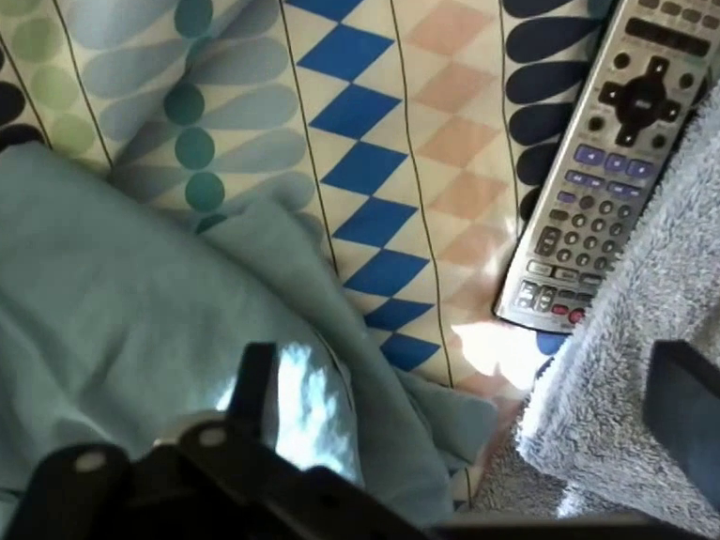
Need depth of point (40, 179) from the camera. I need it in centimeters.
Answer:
26.7 centimeters
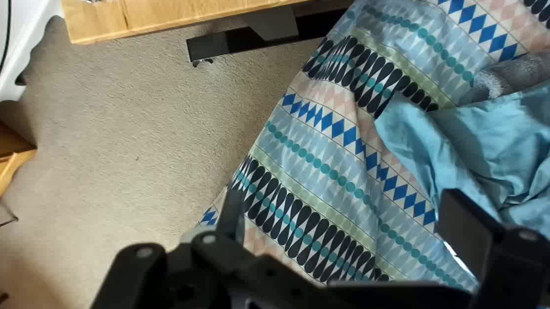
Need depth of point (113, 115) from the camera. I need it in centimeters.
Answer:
140.2 centimeters
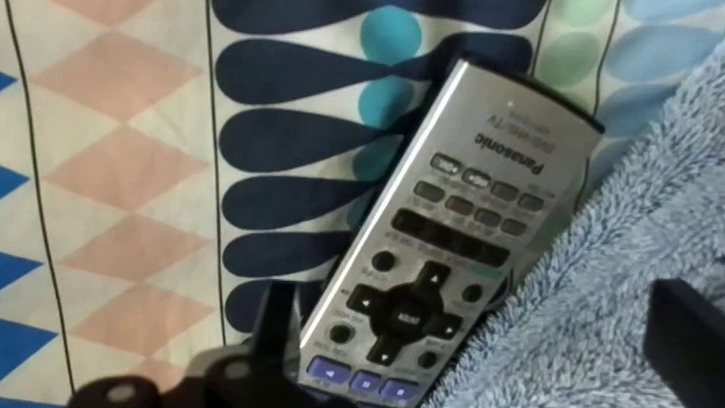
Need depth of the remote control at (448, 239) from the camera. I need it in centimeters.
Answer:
19.4 centimeters
